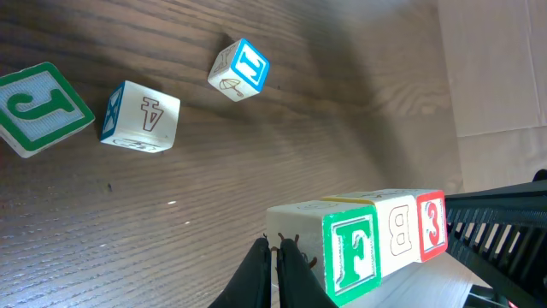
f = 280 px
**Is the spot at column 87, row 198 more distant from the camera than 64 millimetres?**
Yes

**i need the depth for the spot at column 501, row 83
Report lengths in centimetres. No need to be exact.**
68 centimetres

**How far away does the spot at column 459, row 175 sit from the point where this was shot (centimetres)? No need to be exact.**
73 centimetres

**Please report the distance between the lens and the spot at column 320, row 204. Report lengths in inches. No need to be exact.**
4 inches

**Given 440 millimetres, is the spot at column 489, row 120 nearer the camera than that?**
No

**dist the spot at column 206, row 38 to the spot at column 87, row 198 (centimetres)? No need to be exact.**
14 centimetres

